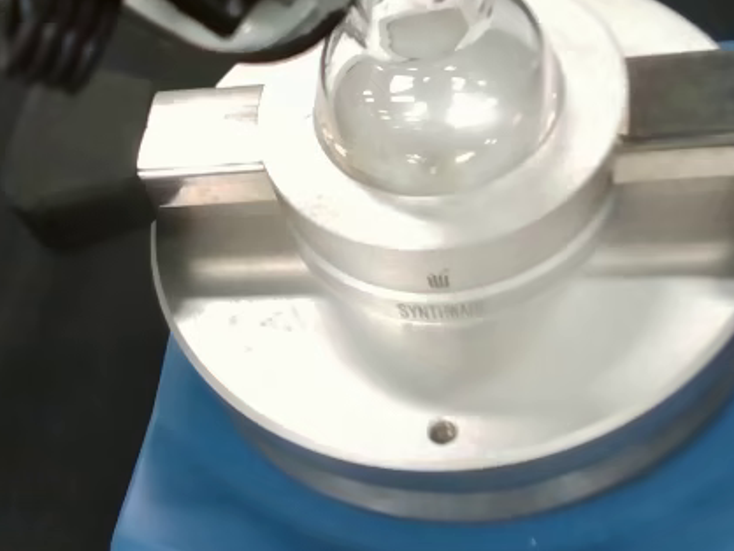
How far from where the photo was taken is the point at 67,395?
0.34 metres

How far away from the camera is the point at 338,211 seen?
231 mm

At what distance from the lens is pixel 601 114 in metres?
0.23

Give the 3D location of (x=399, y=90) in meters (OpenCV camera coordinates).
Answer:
(0.007, -0.037, 0.218)

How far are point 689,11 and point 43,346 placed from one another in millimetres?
255

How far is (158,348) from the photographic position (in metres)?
0.35

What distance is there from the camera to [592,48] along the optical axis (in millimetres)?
242

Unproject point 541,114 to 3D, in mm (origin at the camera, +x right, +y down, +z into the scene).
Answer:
(36, -33, 223)

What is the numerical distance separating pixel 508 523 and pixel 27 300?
19.0 cm

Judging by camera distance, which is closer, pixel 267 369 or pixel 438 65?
pixel 438 65

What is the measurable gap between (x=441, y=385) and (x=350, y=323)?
27 mm

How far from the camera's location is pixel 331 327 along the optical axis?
0.26 metres

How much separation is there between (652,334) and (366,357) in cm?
6.8

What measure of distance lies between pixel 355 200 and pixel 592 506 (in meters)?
0.10

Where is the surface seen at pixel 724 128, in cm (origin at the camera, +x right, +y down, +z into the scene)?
(7.8, -3.2, 23.5)

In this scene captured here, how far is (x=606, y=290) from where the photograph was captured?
25.0cm

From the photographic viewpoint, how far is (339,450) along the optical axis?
0.25 meters

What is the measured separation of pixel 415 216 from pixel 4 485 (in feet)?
0.57

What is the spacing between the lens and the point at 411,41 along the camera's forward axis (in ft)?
0.69
